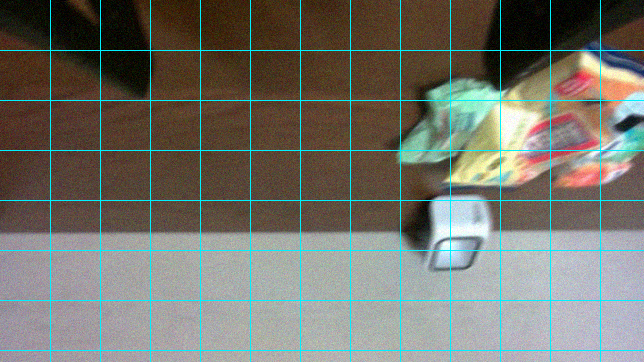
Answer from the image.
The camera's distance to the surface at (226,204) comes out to 52.0 cm.
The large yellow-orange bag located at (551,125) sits 32.5 cm from the camera.
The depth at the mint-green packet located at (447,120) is 30.6 cm.
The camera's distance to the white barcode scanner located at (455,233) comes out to 48.2 cm.
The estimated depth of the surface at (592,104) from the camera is 26.6 cm.
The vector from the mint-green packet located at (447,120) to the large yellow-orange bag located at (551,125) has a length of 11.5 cm.
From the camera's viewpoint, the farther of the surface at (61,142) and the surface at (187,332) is the surface at (187,332).
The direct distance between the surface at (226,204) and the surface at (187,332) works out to 22.1 cm.
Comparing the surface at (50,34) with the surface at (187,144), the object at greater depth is the surface at (187,144).
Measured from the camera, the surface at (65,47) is 6.4 cm away.
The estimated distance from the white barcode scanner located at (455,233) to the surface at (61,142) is 52.6 cm.
